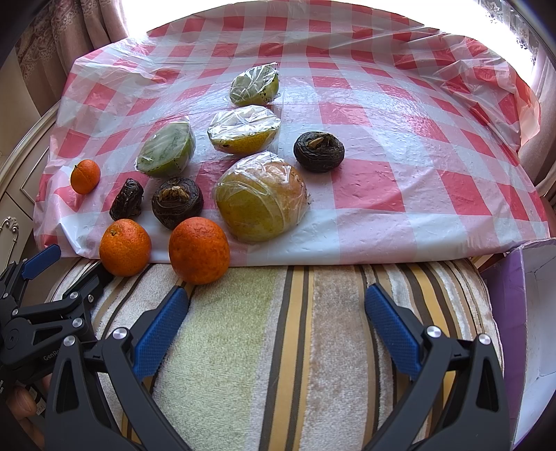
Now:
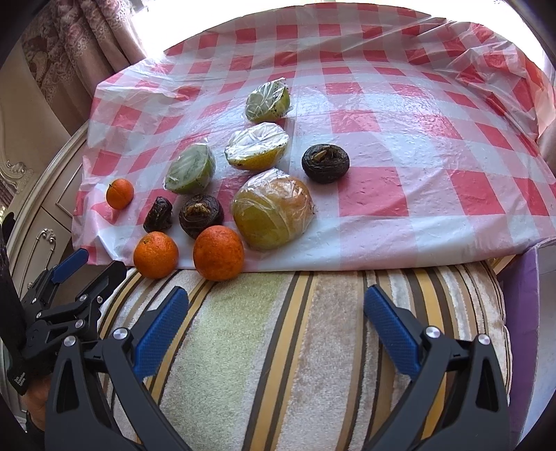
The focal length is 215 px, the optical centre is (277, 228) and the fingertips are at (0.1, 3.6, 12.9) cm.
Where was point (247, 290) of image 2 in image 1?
[238, 288]
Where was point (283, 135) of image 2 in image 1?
[274, 118]
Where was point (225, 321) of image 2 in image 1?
[216, 325]
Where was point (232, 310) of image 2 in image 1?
[223, 313]
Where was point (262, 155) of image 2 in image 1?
[252, 137]
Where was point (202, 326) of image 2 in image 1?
[189, 332]
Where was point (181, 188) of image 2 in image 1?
[156, 169]
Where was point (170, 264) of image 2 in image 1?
[144, 259]
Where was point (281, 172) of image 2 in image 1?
[276, 156]
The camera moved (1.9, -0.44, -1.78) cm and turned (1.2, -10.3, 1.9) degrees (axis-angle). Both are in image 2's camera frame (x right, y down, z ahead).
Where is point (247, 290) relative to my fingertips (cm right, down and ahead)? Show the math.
Same point in image 1: (238, 288)
Lens distortion: small
Corrected for the turn = (238, 288) rotated by (-1.2, 10.3, -1.9) degrees = (279, 293)
Disparity in x = 279 - 247 = 32 px
Pixels from centre = 279 - 277 = 2 px
Depth = (focal length * move right - pixels from centre * move ahead) / disparity = (215 * 1.9 - 2 * (-1.78)) / 32 = (408.5 - (-3.56)) / 32 = 412.06 / 32 = 12.9 cm
Right of the camera ~ -1.9 cm
Down from the camera ~ 3.9 cm
Offset = (right, down, depth) - fingertips = (-1.9, 3.9, 12.9) - (0.1, 3.6, 12.9) = (-2.0, 0.3, 0.0) cm
Between the fingers? yes
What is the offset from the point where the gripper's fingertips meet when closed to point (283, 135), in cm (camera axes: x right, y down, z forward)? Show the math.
Same point in image 1: (274, 118)
Lens distortion: small
Corrected for the turn = (274, 118) rotated by (-1.2, 10.3, -1.9) degrees = (309, 122)
Disparity in x = 309 - 283 = 26 px
Pixels from centre = 309 - 277 = 32 px
Depth = (focal length * move right - pixels from centre * move ahead) / disparity = (215 * 1.9 - 32 * (-1.78)) / 26 = (408.5 - (-56.96)) / 26 = 465.46 / 26 = 17.9 cm
Right of the camera ~ 0.5 cm
Down from the camera ~ -8.3 cm
Offset = (right, down, depth) - fingertips = (0.5, -8.3, 17.9) - (0.1, 3.6, 12.9) = (0.4, -11.9, 5.0) cm
Between the fingers? no
